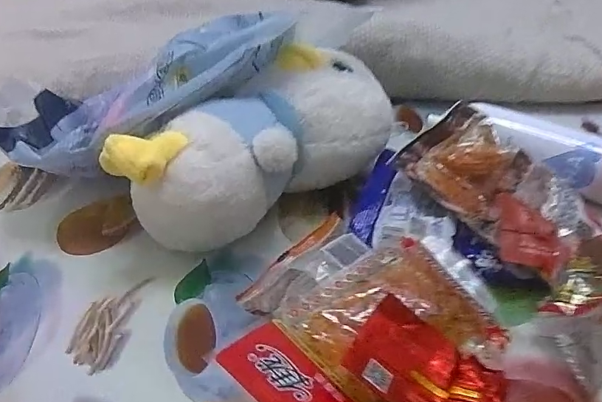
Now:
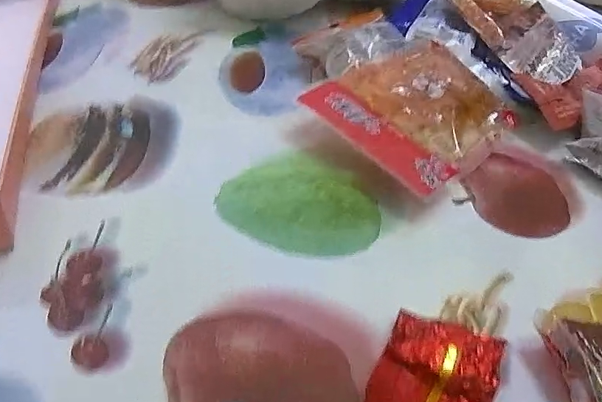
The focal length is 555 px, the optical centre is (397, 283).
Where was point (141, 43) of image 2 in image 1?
[76, 314]
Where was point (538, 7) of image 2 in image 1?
[523, 157]
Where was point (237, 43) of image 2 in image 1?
[180, 295]
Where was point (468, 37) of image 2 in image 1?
[446, 221]
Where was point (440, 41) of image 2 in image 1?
[413, 236]
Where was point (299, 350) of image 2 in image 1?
out of view
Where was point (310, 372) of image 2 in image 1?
out of view
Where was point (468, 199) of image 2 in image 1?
out of view
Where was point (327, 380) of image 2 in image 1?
out of view
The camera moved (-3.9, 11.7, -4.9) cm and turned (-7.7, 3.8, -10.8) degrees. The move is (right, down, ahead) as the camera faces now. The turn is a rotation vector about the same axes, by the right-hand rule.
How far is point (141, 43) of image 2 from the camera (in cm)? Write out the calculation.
Match in image 1: (76, 314)
Lens distortion: too large to triangulate
Depth ≈ 36.1 cm
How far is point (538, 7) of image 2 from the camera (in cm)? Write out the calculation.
Match in image 1: (523, 157)
Lens distortion: too large to triangulate
Depth ≈ 44.7 cm
